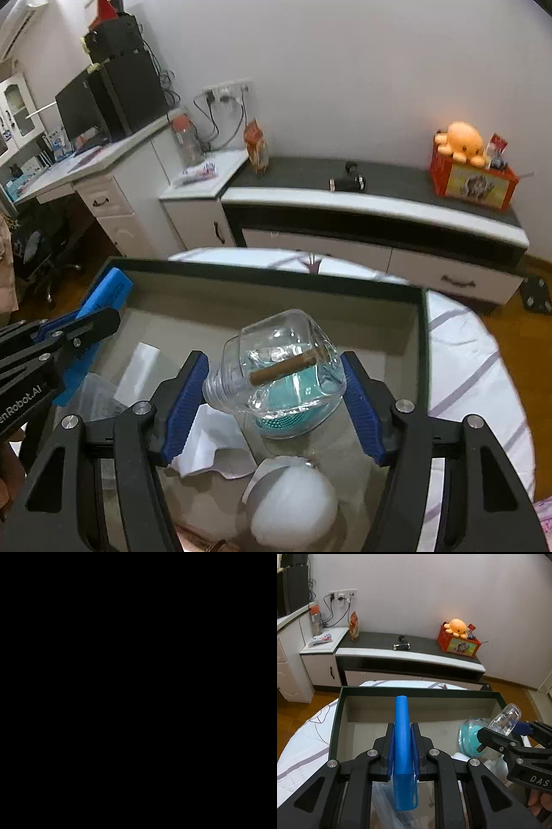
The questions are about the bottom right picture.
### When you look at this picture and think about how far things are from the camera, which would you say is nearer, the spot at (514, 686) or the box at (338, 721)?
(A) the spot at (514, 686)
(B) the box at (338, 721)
B

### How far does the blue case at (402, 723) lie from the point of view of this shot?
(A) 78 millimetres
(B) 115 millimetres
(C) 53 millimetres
B

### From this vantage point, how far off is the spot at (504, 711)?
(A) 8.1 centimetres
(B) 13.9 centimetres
B

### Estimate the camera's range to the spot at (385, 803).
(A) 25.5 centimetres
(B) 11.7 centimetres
B

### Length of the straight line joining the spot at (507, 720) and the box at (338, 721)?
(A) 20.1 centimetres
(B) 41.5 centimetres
A

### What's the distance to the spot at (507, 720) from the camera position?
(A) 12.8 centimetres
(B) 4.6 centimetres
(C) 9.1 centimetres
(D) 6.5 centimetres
A

